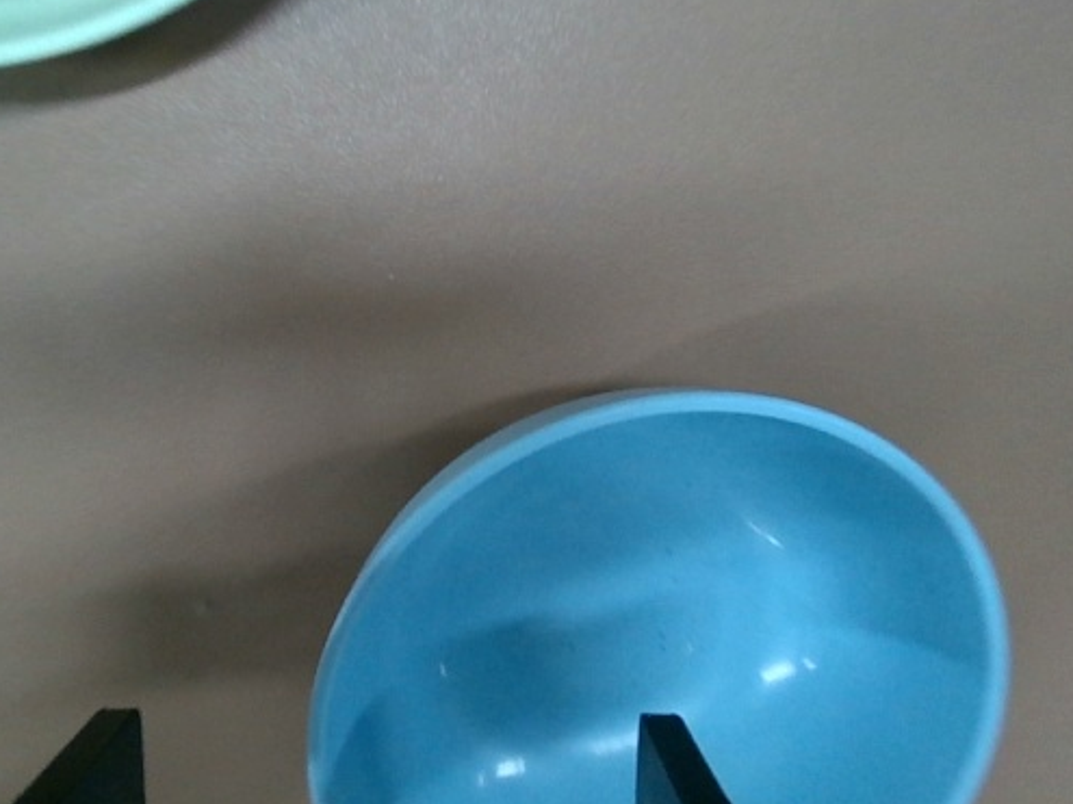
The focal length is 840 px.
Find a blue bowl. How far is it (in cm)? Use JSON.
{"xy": [735, 562], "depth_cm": 19.2}
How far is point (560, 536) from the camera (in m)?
0.19
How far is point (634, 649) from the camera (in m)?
0.20
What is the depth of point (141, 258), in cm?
17.8
